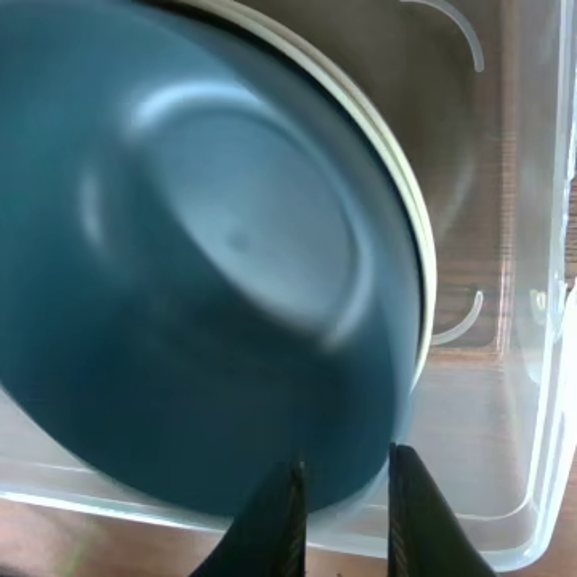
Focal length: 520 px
Prompt: If one arm comes in from the left edge of the photo and another from the right, which arm is farther from the container at [462, 66], right or left?
Options: left | right
Response: left

Prompt: To keep the part of the container at [462, 66] in view, which half of the photo should you cover, the right or left?
Options: left | right
Response: left

